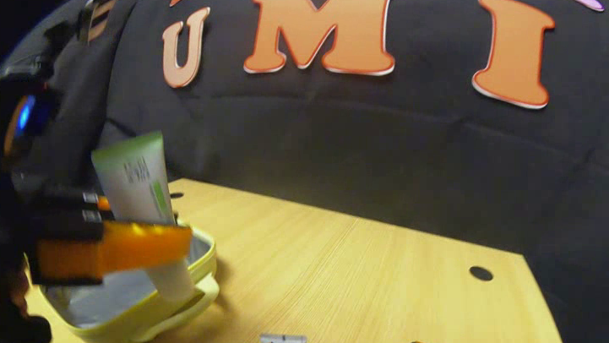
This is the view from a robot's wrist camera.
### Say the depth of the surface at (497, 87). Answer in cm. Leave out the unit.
40.9

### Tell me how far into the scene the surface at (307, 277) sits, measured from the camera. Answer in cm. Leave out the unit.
40.8

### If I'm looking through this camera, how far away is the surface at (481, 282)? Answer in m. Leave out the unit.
0.376

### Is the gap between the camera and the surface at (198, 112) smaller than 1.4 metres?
Yes.

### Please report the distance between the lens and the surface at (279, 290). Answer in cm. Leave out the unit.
37.5

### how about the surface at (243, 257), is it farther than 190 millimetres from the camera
Yes.

